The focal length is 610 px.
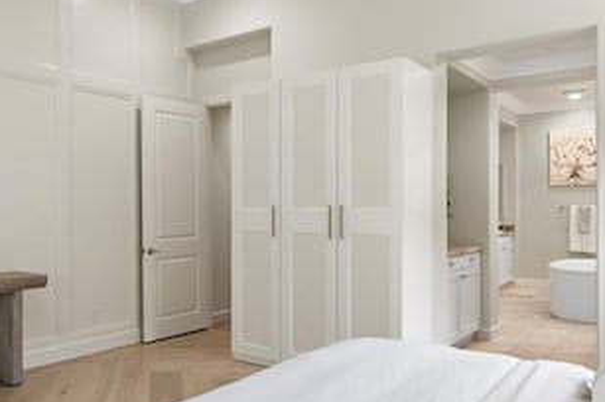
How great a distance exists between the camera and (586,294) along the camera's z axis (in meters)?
6.60

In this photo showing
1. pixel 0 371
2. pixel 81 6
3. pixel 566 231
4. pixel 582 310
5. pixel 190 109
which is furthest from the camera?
pixel 566 231

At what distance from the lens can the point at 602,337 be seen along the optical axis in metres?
3.84

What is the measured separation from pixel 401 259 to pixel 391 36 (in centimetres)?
165

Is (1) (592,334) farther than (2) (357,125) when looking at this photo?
Yes

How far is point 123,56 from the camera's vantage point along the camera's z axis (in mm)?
5022

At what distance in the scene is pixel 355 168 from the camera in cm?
419

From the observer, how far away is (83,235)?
4.66 m

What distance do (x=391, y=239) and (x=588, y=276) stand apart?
11.1ft

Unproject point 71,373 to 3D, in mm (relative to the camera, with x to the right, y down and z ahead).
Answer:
(-1659, 1239, 4124)

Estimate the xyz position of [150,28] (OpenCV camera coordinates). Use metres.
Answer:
(-1.37, -1.54, 5.31)

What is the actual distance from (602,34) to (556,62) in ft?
7.58

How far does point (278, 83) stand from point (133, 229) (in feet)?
5.91

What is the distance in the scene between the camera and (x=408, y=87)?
13.5ft

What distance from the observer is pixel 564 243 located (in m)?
9.65

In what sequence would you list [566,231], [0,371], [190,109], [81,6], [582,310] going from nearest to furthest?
[0,371] → [81,6] → [190,109] → [582,310] → [566,231]

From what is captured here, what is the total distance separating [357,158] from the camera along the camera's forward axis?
4.18 metres

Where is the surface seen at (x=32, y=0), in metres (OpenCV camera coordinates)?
(-2.00, -1.48, 4.26)

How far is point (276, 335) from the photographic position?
4495 millimetres

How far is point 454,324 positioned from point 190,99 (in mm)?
3075

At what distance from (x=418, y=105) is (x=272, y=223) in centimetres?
130

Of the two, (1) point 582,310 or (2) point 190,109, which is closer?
(2) point 190,109

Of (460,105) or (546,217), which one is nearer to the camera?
(460,105)
